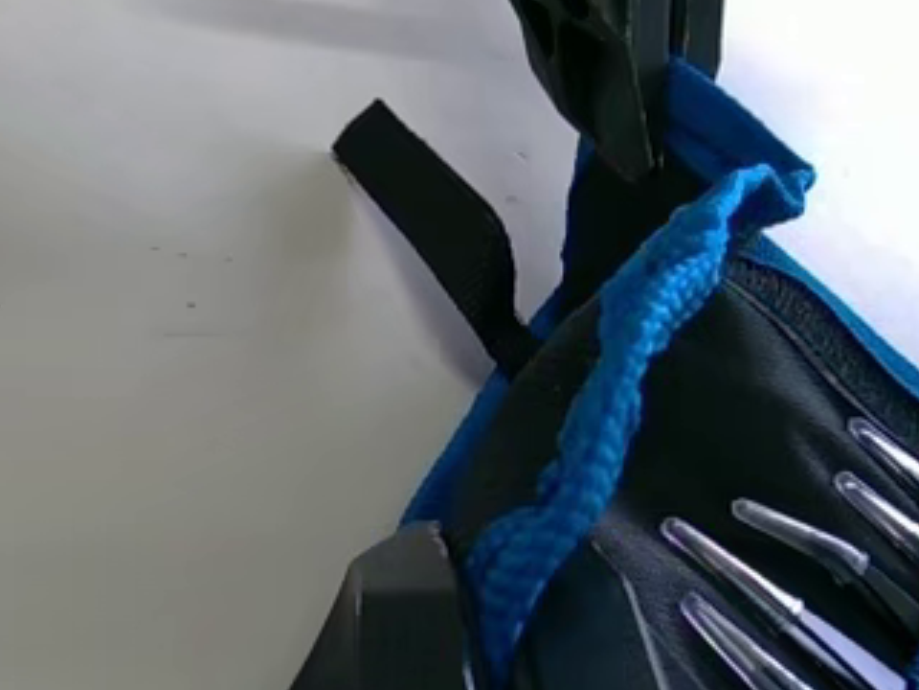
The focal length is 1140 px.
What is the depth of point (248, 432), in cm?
16.2
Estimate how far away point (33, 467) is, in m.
0.146
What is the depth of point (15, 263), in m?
0.164
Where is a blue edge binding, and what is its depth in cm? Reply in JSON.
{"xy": [702, 110], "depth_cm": 16.3}
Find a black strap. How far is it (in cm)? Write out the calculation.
Position in the image: (435, 205)
Edges: (420, 256), (486, 205)
Apparent size = √((486 - 420)² + (256 - 205)²) = 83 px
True size ≈ 1.5 cm
Distance = focal length · true size / apparent size = 1140 · 1.5 / 83 = 20.6 cm
